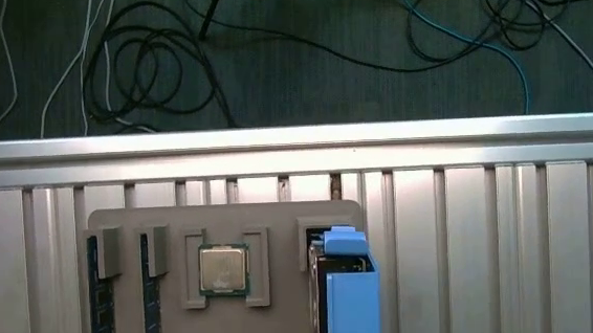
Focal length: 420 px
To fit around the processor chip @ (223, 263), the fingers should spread 3.5 centimetres.
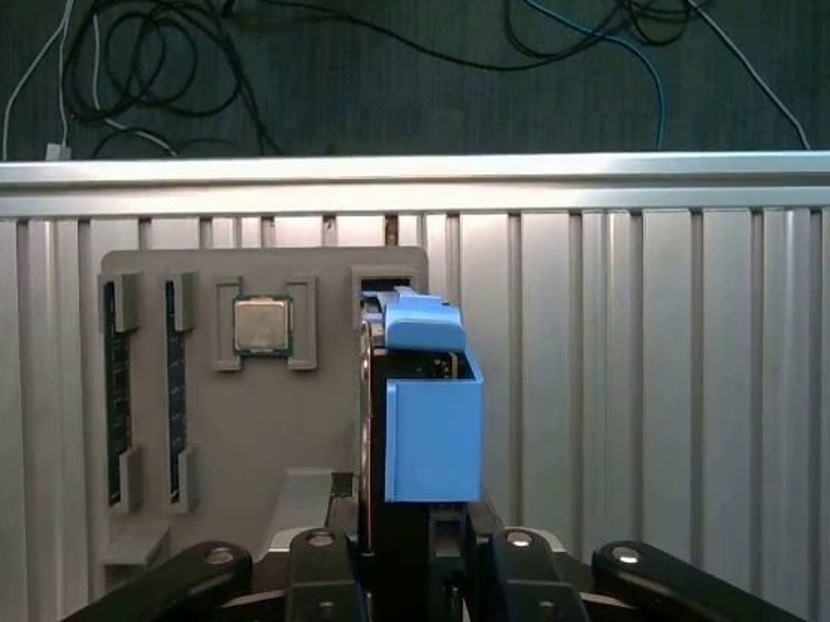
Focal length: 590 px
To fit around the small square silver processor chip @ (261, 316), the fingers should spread 3.4 centimetres.
